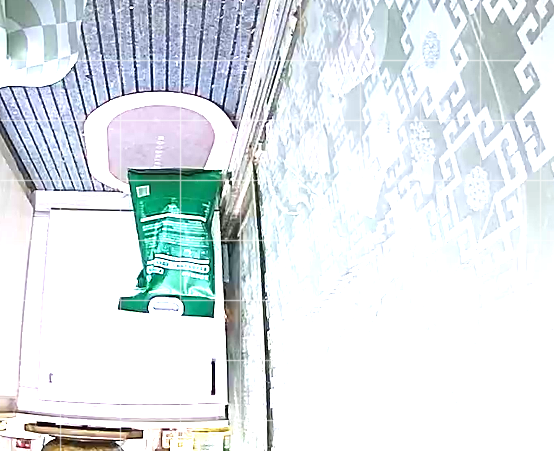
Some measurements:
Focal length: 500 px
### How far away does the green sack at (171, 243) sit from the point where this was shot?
about 1.37 meters

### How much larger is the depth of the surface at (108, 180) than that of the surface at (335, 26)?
about 0.86 meters

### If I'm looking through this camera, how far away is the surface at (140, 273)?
about 1.41 meters

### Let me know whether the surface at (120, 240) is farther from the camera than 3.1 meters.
no

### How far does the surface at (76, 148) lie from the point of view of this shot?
about 1.23 meters

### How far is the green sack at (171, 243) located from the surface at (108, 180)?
about 0.28 meters

